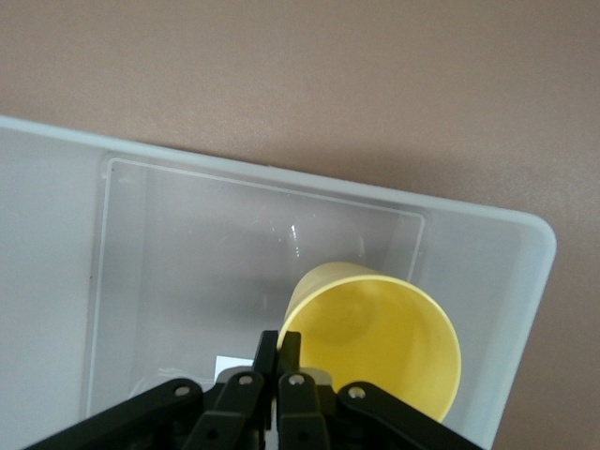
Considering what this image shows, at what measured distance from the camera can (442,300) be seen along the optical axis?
251 millimetres

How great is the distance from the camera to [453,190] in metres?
0.24

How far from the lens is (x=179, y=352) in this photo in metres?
0.25

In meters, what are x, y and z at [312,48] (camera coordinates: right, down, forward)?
(0.006, -0.110, 0.220)

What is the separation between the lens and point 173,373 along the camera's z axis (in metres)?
0.26

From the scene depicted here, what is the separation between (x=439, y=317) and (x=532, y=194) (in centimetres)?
13.7

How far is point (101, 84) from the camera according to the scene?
0.22 meters

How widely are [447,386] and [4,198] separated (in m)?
0.28

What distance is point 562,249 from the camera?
0.25 m

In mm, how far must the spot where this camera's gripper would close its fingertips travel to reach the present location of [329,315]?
74

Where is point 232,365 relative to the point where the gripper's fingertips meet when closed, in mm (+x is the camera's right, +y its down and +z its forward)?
(-39, 34, 91)

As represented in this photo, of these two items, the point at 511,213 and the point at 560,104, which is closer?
the point at 511,213

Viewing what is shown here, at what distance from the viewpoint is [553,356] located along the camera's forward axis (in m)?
0.26

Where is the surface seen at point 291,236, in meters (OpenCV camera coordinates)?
(-0.008, 0.005, 0.240)

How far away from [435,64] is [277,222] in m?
0.14

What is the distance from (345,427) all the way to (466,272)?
0.17 meters

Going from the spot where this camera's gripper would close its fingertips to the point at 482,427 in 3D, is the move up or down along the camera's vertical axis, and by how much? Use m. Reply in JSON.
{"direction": "down", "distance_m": 0.029}

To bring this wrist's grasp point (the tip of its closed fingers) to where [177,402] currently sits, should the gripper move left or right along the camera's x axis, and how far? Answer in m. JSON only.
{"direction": "left", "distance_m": 0.026}

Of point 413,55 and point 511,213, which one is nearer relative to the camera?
point 511,213

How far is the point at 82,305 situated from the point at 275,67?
0.20m

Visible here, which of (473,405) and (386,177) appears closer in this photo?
(473,405)

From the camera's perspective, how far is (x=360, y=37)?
0.720 ft

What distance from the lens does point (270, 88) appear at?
22.3 centimetres

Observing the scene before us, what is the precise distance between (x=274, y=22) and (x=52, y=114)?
0.484ft

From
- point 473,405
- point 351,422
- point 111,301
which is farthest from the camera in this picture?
point 111,301

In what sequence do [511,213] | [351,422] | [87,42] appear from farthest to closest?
[87,42]
[511,213]
[351,422]

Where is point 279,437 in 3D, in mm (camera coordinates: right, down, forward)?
(-5, 49, 85)
